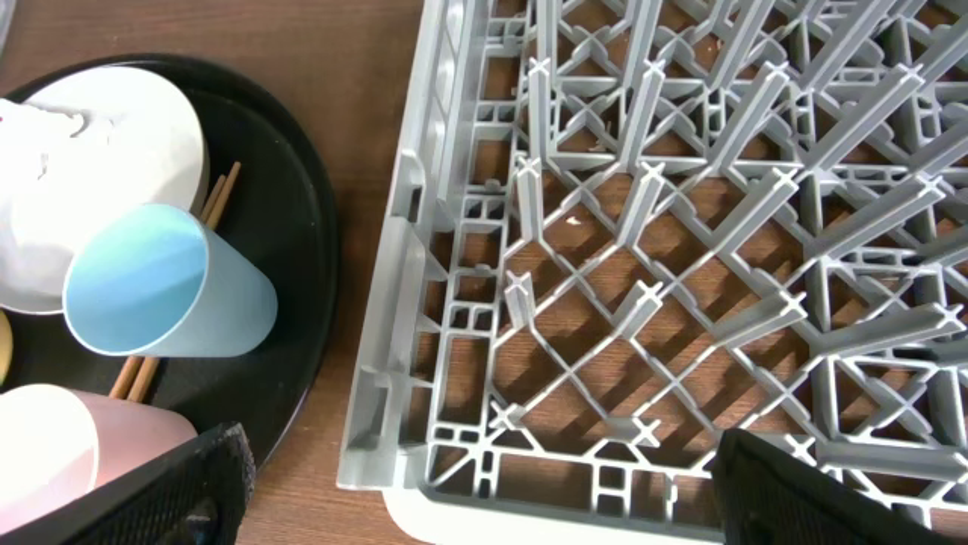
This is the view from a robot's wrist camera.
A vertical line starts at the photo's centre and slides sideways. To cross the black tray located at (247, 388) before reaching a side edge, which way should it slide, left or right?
Left

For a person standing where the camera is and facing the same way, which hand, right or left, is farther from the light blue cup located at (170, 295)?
Right

